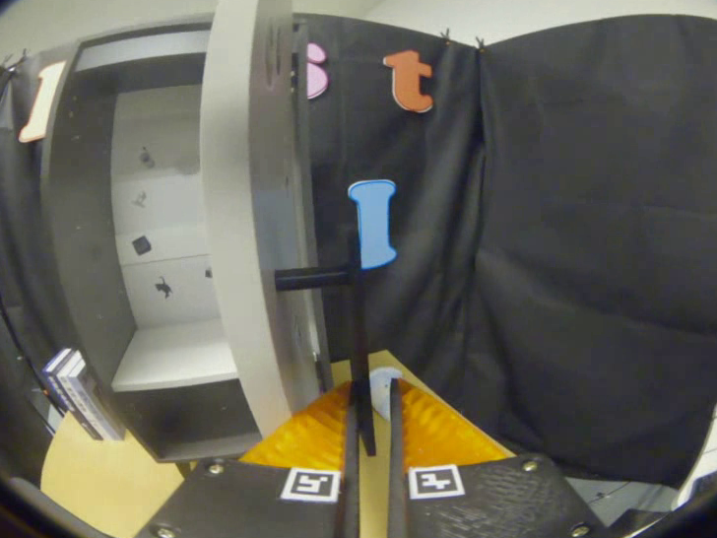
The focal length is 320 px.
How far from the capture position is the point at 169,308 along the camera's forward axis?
68.4 centimetres

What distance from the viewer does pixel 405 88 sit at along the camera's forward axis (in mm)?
903

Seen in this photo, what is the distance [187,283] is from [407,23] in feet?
4.566

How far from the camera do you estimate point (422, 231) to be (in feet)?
3.361

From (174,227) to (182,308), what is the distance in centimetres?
22.4

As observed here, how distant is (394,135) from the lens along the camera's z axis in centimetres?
94.6

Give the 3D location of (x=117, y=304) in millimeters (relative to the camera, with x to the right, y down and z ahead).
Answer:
(-521, 93, 551)

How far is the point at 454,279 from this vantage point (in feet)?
3.604

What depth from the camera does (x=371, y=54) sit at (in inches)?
33.25

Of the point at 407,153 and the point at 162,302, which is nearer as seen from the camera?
the point at 162,302

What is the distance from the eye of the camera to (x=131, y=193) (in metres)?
0.604

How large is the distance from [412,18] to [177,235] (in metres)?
1.324

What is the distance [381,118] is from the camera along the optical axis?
909mm

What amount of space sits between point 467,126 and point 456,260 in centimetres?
54.1

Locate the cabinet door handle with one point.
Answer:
(355, 325)

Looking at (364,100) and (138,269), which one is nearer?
(138,269)

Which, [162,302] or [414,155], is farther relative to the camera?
[414,155]

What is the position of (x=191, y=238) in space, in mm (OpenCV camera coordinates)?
(-396, -78, 690)
